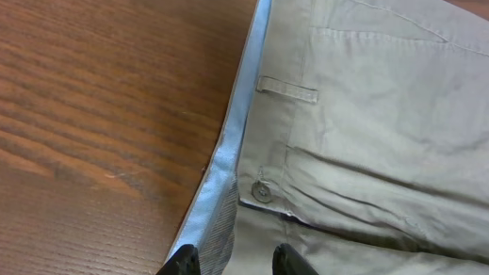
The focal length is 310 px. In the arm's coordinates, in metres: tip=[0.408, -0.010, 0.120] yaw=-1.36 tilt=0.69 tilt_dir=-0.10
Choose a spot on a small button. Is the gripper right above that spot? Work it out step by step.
Small button: at (260, 190)
Going straight down, the gripper lands at: (191, 232)
Gap right in the picture ≈ 0.050 m
Gap up in the picture ≈ 0.030 m
Picture right, in the arm's axes = (cos(yaw), sin(yaw)) = (cos(-1.36), sin(-1.36)) = (0.209, -0.978)
Picture up, in the arm's axes = (-sin(yaw), cos(yaw)) = (0.978, 0.209)
Move = gap right * picture right + gap up * picture up = 0.050 * (0.209, -0.978) + 0.030 * (0.978, 0.209) = (0.040, -0.043) m
Goal = tip + move = (0.408, -0.010) + (0.040, -0.043) = (0.448, -0.053) m
Distance to move = sqrt(0.040^2 + (-0.043)^2) = 0.059 m
Lined up (within 0.02 m)? 0.059 >= 0.02, so no
